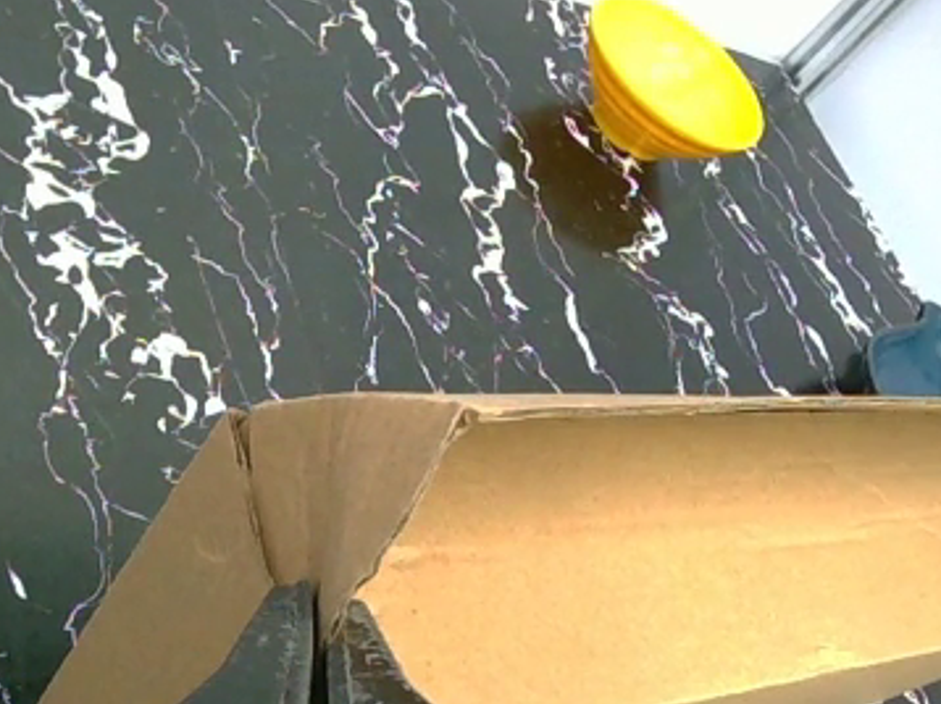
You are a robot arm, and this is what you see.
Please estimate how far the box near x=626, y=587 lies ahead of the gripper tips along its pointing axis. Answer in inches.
1.1in

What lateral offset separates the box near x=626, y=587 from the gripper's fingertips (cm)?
Right by 5.5cm

